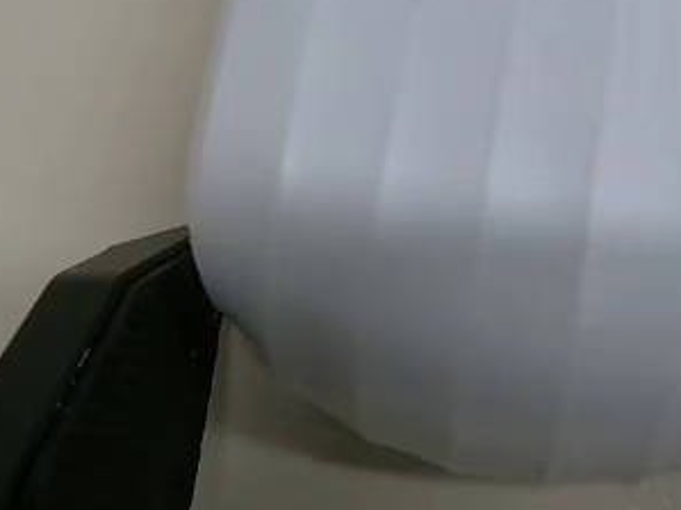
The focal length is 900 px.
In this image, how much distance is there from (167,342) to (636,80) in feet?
0.152

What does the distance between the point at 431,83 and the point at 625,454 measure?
0.110 ft

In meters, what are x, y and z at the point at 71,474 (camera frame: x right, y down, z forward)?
(-0.019, 0.015, 0.066)

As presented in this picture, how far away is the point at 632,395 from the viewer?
2.60 inches

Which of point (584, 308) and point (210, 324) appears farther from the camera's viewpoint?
point (210, 324)

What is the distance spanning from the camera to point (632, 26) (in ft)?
0.215

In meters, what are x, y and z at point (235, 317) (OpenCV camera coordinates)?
(-0.008, 0.005, 0.076)

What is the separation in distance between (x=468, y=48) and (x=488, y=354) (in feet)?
0.077

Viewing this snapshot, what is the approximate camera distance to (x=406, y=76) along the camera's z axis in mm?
68

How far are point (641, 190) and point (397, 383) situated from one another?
24 millimetres

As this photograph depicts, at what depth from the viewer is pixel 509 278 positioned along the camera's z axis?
6.4 cm

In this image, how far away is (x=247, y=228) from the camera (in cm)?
7.1

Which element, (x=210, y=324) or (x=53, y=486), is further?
(x=210, y=324)

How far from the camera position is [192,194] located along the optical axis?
0.075 metres

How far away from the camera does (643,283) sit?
6.2 cm

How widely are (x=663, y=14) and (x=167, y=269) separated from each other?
49 mm

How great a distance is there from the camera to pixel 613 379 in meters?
0.066

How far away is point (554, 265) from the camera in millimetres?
64

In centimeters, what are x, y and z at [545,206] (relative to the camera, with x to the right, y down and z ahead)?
(1.5, -0.4, 6.3)
